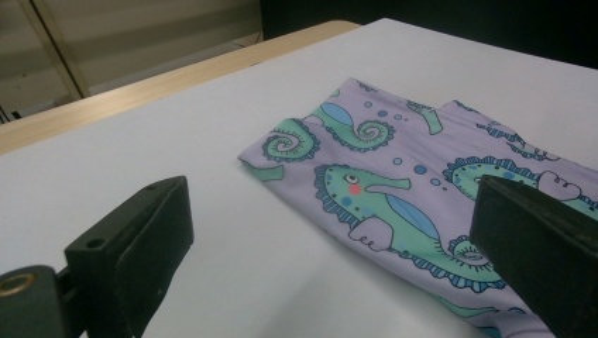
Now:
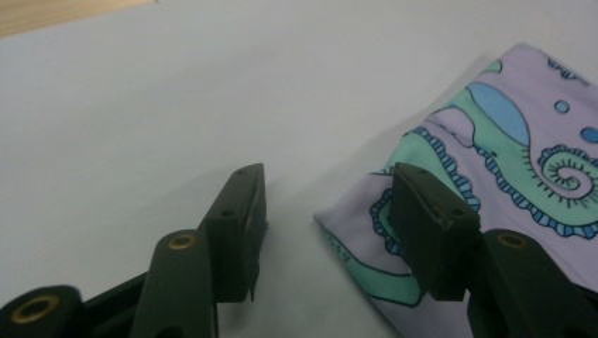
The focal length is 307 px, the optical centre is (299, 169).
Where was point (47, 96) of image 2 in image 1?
[116, 144]
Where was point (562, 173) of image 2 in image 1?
[367, 131]
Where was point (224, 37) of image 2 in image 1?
[197, 110]
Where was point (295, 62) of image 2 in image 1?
[233, 114]
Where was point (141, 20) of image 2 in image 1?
[156, 110]
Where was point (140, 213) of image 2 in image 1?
[161, 176]
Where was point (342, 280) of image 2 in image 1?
[254, 186]
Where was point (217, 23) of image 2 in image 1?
[194, 105]
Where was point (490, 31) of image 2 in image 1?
[345, 83]
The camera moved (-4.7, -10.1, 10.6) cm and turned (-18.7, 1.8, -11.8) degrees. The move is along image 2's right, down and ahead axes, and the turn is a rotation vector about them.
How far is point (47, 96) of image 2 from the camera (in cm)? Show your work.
Same point in image 1: (116, 144)
Lens distortion: small
With the camera's turn undone = (116, 144) rotated by (18.7, -1.8, 11.8) degrees = (103, -10)
Parallax in y = -10 - 96 = -106 px
Pixels from centre = -10 - 169 = -179 px
Depth = (focal length * move down - pixels from centre * move ahead) / parallax = (307 * (-10.1) - (-179) * 10.6) / (-106) = (-3100.7 - (-1897.4)) / (-106) = -1203.3 / (-106) = 11.4 cm
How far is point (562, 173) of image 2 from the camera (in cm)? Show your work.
Same point in image 1: (367, 131)
Lens distortion: small
With the camera's turn undone = (367, 131) rotated by (18.7, -1.8, 11.8) degrees = (381, 38)
Parallax in x = 381 - 562 = -181 px
Pixels from centre = 381 - 299 = 82 px
Depth = (focal length * move right - pixels from centre * move ahead) / parallax = (307 * (-4.7) - 82 * 10.6) / (-181) = (-1442.9 - 869.2) / (-181) = -2312.1 / (-181) = 12.8 cm
